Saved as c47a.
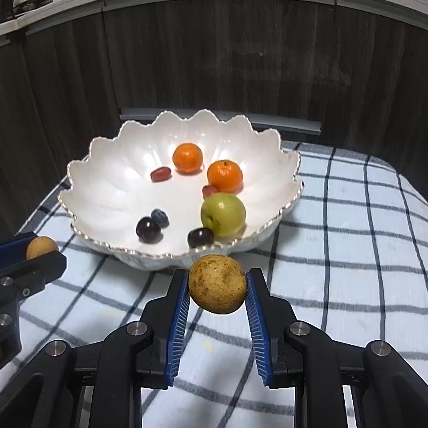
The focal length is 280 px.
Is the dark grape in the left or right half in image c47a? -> Left
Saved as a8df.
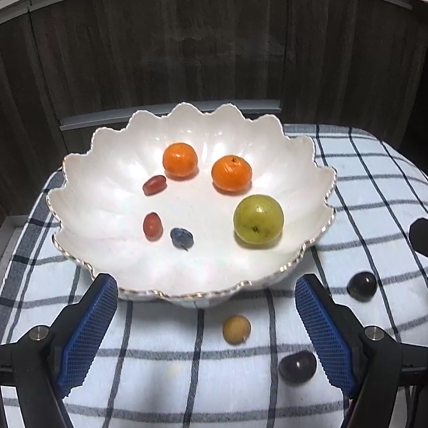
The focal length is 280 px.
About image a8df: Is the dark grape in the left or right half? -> Right
